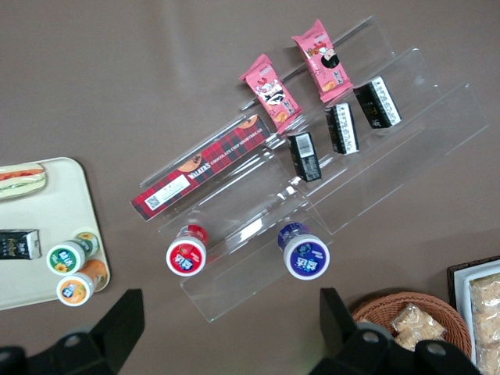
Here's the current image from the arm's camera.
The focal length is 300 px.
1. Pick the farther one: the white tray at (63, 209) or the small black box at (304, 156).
the white tray
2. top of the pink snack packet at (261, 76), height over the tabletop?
6.7 cm
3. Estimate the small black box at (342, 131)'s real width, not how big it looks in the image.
3.9 cm
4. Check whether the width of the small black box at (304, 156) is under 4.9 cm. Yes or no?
yes
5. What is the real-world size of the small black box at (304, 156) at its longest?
7.1 cm
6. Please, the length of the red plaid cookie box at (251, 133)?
23.6 cm
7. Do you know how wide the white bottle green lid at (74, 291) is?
6.0 cm
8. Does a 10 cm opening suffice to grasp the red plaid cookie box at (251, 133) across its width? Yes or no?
yes
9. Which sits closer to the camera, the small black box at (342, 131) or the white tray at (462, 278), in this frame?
the small black box
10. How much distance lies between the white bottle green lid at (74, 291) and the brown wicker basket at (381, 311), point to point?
58.8 cm
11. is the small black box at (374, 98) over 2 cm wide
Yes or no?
yes
